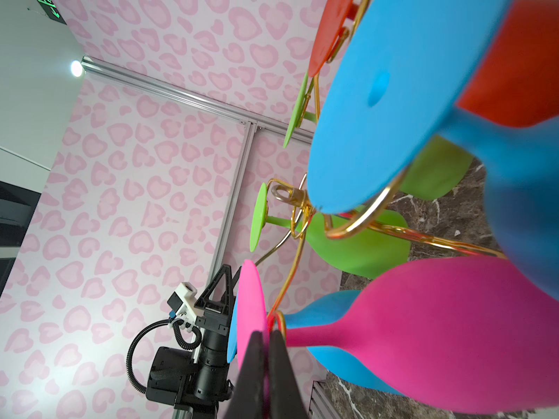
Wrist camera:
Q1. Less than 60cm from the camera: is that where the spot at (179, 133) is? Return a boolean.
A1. False

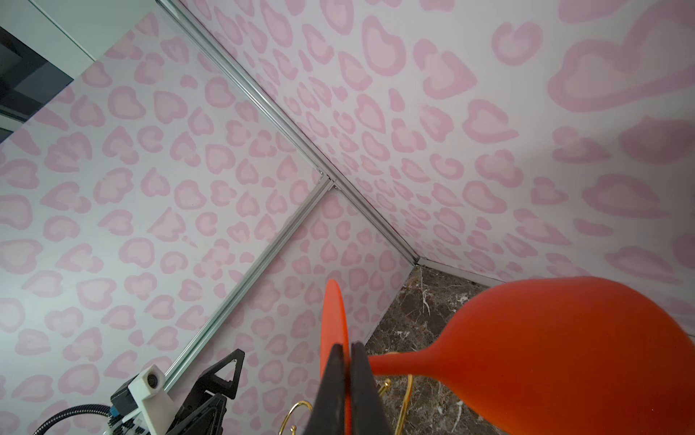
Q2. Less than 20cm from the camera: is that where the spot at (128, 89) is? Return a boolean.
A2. False

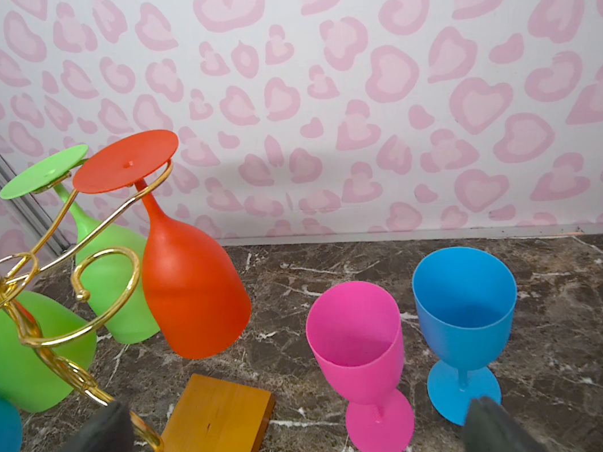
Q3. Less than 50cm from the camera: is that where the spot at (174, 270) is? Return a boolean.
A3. True

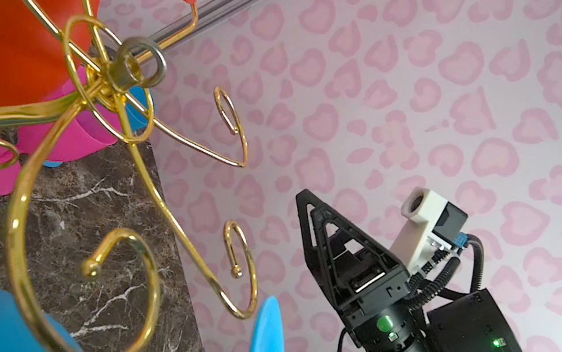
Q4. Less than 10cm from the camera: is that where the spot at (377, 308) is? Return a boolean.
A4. False

